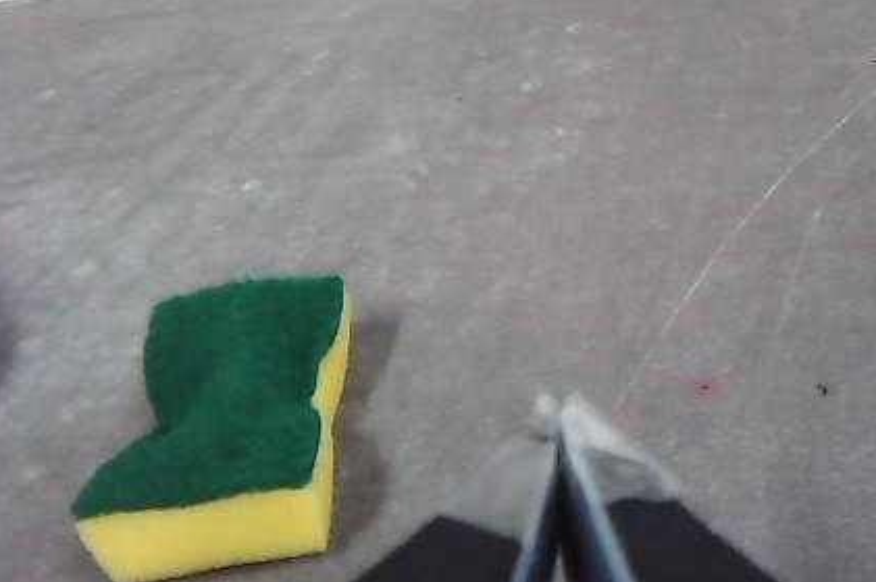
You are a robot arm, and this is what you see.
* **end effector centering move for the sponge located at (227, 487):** left: 92mm, then down: 82mm
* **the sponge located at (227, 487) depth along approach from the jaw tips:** 112mm
